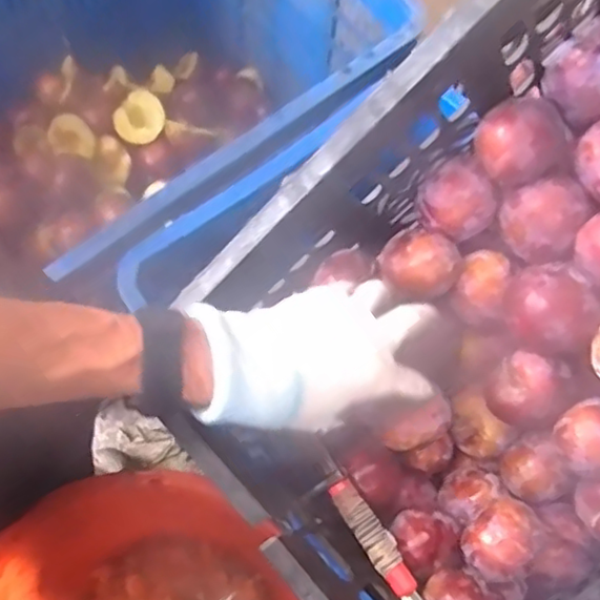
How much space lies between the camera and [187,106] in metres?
0.953

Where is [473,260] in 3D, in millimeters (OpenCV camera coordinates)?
(133, -28, 530)

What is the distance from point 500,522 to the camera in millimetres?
465

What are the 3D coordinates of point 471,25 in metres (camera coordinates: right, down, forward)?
(0.094, -0.148, 0.400)

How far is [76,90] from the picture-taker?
0.870m

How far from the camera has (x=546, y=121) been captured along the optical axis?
477mm

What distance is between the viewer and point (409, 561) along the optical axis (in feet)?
1.622

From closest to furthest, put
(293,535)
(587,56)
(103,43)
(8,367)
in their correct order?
(8,367), (293,535), (587,56), (103,43)

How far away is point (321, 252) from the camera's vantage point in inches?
20.95

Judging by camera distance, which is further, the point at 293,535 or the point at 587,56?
the point at 587,56

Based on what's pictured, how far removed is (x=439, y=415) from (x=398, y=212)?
16.5 centimetres

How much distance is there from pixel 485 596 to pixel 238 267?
29.1 cm

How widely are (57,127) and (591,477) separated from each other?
0.693 m

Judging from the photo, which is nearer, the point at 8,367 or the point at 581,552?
the point at 8,367

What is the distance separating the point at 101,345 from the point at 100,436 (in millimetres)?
528

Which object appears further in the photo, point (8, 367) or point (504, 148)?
point (504, 148)

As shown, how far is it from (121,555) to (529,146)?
1.891 feet

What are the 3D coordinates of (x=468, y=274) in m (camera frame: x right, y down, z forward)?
(0.129, -0.016, 0.527)

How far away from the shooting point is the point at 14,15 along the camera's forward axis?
2.727 ft

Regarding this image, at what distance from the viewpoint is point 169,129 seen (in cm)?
81.9

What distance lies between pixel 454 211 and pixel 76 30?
61.2 centimetres

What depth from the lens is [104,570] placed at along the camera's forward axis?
70.4 centimetres

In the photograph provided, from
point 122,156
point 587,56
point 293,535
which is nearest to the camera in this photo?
point 293,535
